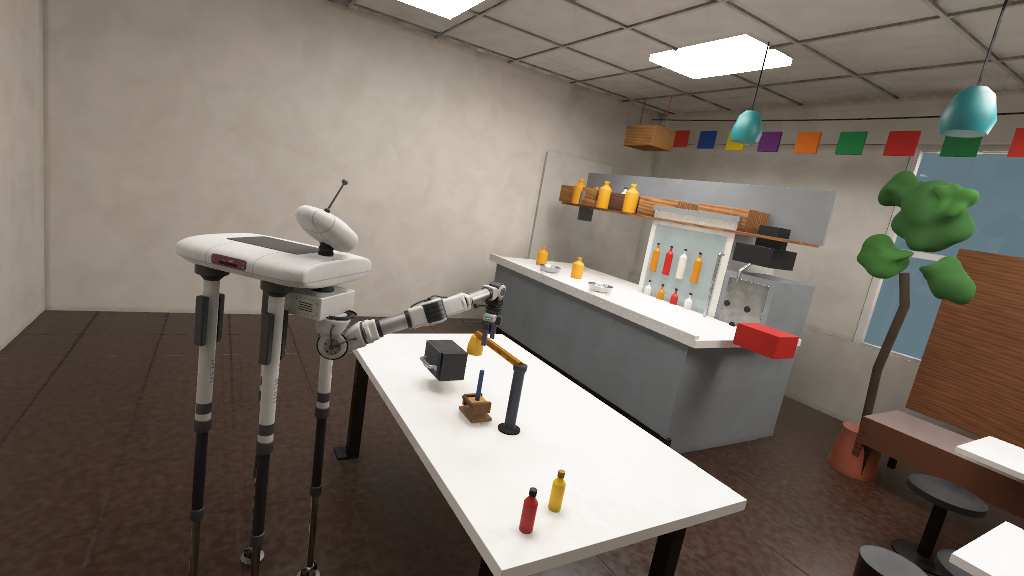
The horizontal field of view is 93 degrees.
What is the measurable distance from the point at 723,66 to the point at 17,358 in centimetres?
644.6

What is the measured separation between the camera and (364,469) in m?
2.99

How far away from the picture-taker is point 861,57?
419.2cm

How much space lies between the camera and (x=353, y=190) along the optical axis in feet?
18.67

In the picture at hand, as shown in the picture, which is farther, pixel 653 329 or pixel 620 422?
pixel 653 329

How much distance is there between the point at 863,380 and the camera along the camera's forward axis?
16.982 ft

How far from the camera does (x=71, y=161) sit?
442.5 cm

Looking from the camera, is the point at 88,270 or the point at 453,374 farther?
the point at 88,270

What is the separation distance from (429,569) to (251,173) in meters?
4.46

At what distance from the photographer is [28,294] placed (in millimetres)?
4163

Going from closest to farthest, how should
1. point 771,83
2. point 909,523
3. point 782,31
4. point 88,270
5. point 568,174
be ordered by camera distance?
point 909,523 → point 782,31 → point 88,270 → point 771,83 → point 568,174

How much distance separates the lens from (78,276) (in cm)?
464.7

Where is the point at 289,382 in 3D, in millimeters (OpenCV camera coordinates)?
(-1806, 767, 3975)

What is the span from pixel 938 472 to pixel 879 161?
324.6cm

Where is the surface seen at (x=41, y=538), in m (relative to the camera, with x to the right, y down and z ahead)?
(-2.029, 1.080, 2.112)

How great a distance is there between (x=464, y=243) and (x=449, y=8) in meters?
2.84

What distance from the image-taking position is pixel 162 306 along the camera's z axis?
503.9 centimetres

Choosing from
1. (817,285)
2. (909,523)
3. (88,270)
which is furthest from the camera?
(817,285)

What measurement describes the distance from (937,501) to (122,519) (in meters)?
4.36

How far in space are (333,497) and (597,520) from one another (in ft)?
5.60

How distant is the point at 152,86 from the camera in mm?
4576

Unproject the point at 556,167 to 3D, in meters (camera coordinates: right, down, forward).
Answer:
(0.629, -1.703, 6.921)

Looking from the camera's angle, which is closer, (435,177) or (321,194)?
(321,194)
